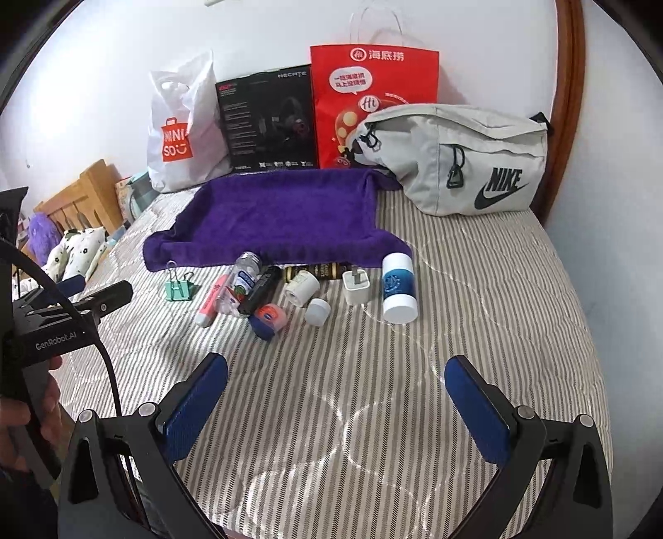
<question>in this photo, which way does the grey Nike pouch have to slide to end up at the white charger plug: right or left?</question>
<answer>left</answer>
<question>Does the white charger plug stay within the width that fits between gripper fingers opened to 0.46 inches?</question>
<answer>no</answer>
<question>What camera-frame translation would place the blue-and-white bottle located at (398, 288) exactly where the white charger plug located at (357, 287) is (left/right, up/down, forward/back)?</question>
<answer>1.7 inches left, 0.0 inches up, 0.5 inches forward</answer>
<question>vertically in the picture, does the white charger plug go down or up to reach the grey Nike pouch?</question>
<answer>up</answer>
